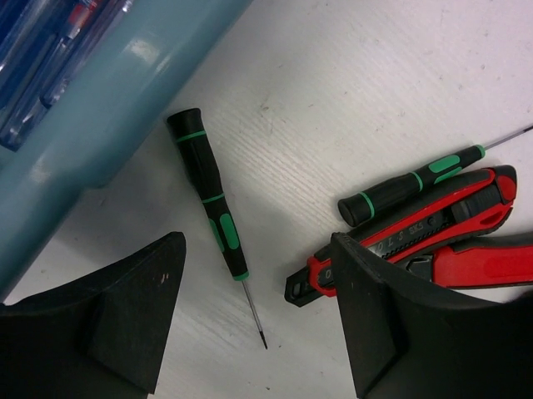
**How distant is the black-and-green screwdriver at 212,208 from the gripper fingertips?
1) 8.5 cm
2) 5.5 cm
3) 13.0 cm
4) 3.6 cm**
4

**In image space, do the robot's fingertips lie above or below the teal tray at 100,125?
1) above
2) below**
2

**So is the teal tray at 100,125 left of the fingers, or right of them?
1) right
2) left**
2

